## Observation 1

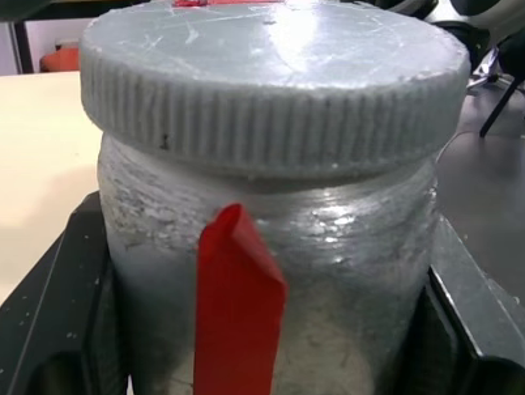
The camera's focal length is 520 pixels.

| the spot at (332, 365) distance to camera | 6.6 centimetres |
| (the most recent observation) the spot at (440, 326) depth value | 6.5 centimetres |
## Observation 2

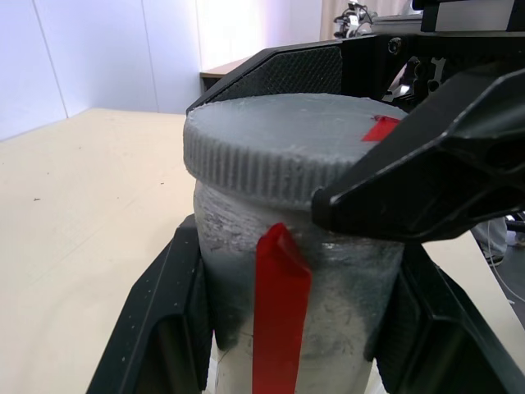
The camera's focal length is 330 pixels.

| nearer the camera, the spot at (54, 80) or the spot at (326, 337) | the spot at (326, 337) |
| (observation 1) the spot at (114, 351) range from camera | 6.7 centimetres |
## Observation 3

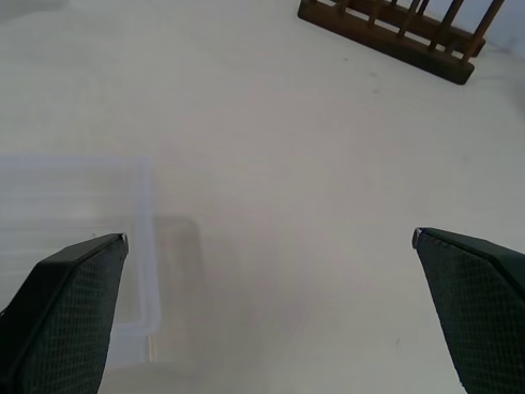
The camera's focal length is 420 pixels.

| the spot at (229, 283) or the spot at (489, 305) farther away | the spot at (229, 283) |
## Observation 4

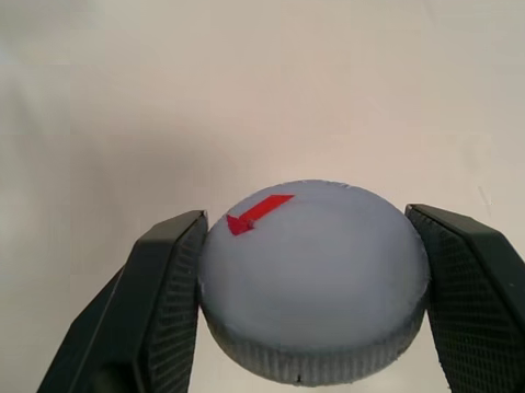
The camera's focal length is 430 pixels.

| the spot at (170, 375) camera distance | 6.8 centimetres |
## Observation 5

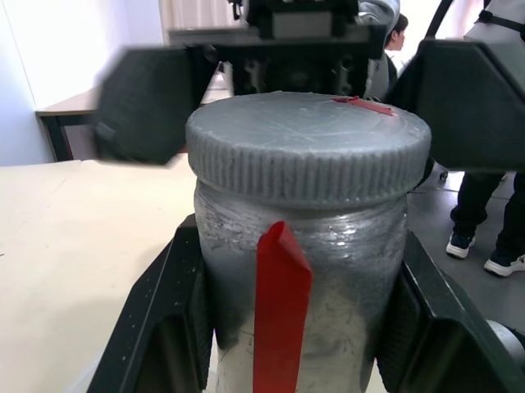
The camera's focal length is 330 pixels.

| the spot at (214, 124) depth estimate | 6.1 centimetres |
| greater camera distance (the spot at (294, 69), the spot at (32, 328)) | the spot at (32, 328) |
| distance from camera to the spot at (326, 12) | 9.8 centimetres |
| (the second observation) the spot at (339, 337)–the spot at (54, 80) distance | 87.0 centimetres |
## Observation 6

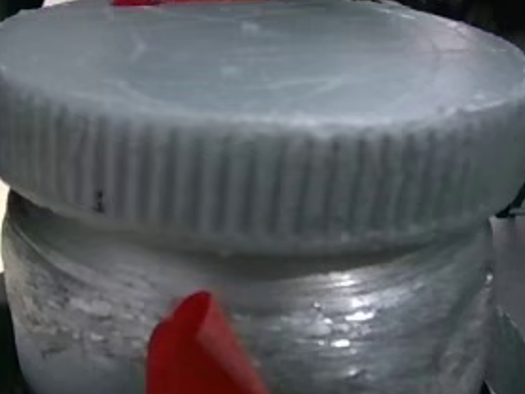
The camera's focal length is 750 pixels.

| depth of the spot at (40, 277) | 6.0 centimetres |
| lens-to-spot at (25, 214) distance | 6.1 centimetres |
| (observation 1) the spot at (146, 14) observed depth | 7.1 centimetres |
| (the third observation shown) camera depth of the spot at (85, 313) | 7.5 centimetres |
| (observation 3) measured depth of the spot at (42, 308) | 6.4 centimetres |
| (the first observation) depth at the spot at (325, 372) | 6.6 centimetres |
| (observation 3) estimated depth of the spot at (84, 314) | 7.5 centimetres |
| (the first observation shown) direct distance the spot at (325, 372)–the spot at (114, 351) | 2.7 centimetres |
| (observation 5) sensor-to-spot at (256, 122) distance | 6.3 centimetres |
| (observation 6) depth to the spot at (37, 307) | 6.1 centimetres |
